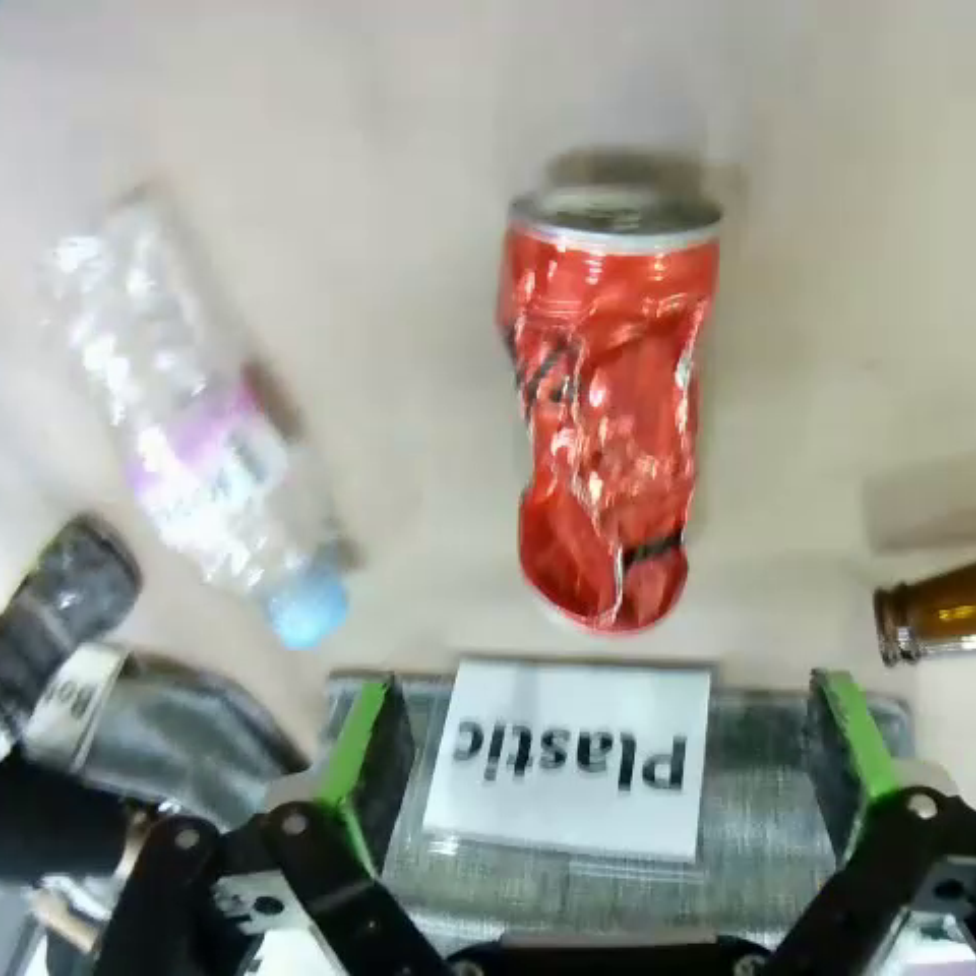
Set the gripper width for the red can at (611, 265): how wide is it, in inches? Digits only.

1.8

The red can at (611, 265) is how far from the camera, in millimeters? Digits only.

151

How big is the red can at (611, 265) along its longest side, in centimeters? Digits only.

12.1

